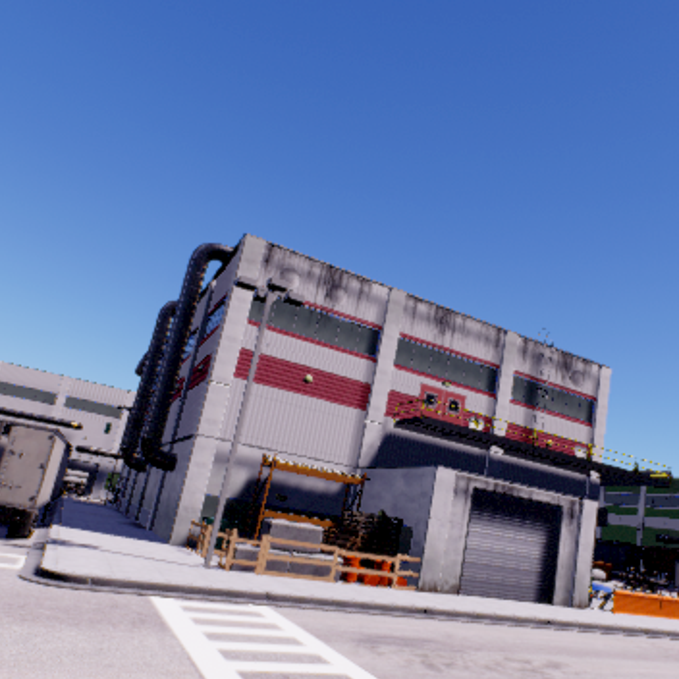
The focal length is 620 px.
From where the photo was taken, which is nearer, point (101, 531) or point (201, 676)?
point (201, 676)

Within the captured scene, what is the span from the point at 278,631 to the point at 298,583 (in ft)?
23.7

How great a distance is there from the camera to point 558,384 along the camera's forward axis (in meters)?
37.7

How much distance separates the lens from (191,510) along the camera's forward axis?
2829cm

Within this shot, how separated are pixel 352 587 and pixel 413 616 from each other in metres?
3.93

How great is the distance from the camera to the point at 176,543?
27778mm

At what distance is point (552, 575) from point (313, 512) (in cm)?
1187

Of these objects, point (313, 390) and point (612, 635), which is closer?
point (612, 635)

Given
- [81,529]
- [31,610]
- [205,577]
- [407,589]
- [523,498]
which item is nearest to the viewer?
[31,610]

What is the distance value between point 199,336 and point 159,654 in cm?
2907

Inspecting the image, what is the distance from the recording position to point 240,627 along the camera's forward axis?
12.8 meters

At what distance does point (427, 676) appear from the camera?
10568mm

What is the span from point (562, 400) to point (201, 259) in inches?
913

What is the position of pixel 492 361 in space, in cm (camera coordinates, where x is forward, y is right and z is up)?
(3611, 936, -152)

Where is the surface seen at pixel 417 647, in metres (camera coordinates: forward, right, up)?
(13.16, 1.78, -6.95)

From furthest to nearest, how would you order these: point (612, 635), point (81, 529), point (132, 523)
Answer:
point (132, 523) > point (81, 529) > point (612, 635)

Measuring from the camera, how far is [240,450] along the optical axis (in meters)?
29.8

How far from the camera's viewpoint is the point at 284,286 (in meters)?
22.3

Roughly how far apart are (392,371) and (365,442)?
425 centimetres

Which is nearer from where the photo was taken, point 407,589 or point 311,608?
point 311,608

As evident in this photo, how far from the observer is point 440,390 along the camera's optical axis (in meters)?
34.4

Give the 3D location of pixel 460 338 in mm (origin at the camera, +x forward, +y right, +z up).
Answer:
(35542, 7218, -142)

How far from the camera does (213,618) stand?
13.5 metres
